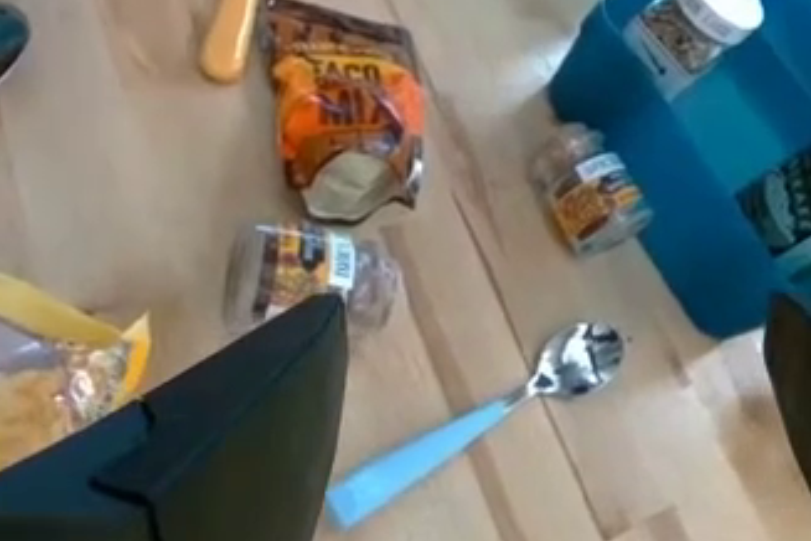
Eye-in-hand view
how far is the blue-handled spoon located at (465,428) off the gripper centerline, left or right? A rough figure will do.
Answer: Estimate: 1 inch left.
how much left or right till im lined up with the red snack packet located at (341,117)
A rough figure will do.
Answer: It's 3 inches left.
In the gripper frame, what's the up/down move from the current aim to the blue-handled spoon located at (465,428)? A rough figure will do.
Answer: Just 6 inches down.
How far should I advance the hand so its fingertips are level with the red snack packet located at (341,117)? A rough figure will do.
Answer: Looks like 9 inches.
